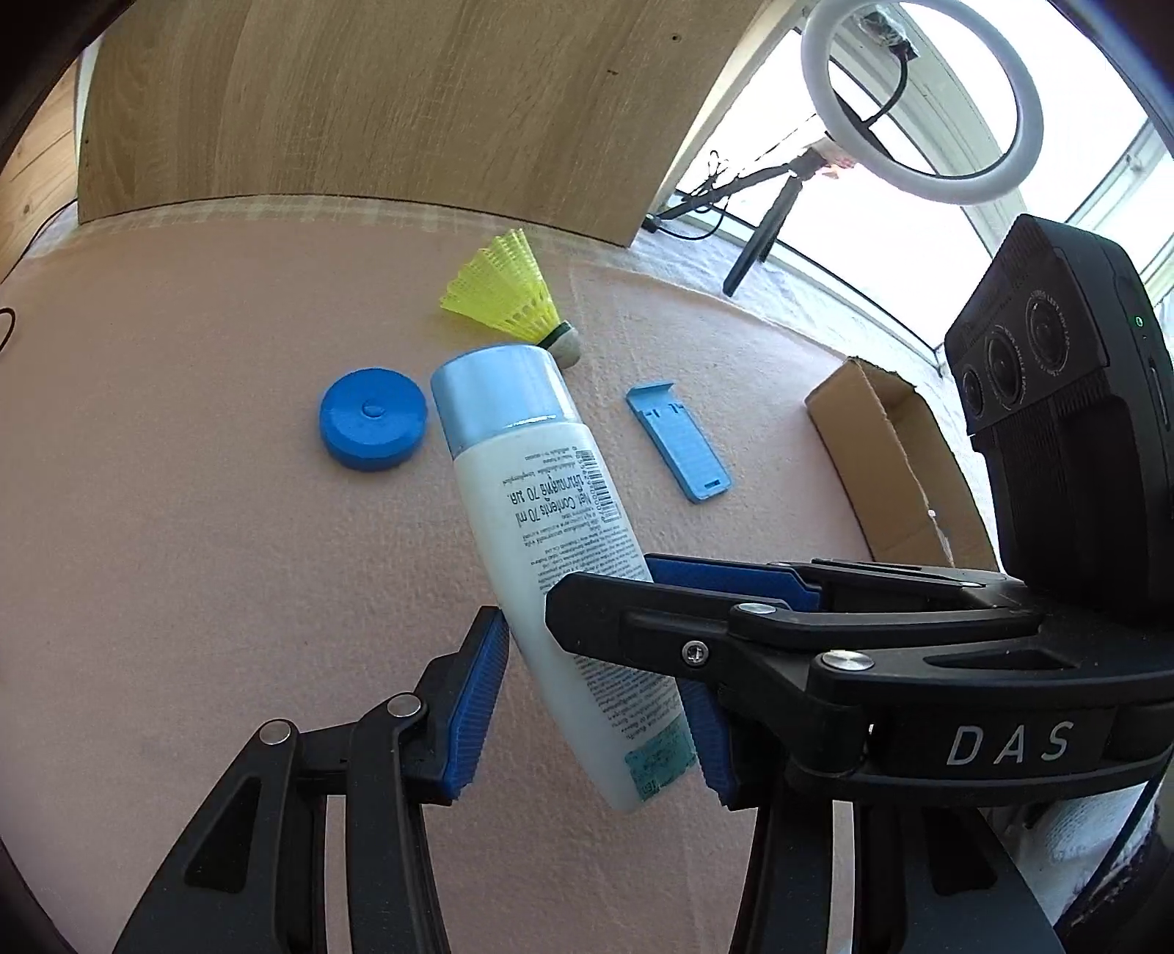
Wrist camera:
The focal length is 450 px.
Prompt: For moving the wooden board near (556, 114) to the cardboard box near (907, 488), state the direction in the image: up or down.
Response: down

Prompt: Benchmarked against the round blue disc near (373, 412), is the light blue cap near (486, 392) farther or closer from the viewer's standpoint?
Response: closer

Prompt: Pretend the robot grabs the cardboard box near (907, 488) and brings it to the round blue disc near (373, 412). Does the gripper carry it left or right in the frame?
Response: left

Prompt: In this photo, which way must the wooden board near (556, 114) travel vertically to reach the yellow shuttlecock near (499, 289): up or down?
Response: down

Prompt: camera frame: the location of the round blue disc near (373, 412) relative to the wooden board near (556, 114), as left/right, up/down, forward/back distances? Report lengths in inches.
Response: left 2.7 in, down 10.0 in and back 2.8 in

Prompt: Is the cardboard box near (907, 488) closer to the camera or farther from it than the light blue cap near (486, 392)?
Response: farther

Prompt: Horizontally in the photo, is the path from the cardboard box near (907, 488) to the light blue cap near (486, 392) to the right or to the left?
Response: left

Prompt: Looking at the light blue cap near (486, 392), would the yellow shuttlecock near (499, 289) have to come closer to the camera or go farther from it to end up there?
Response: closer

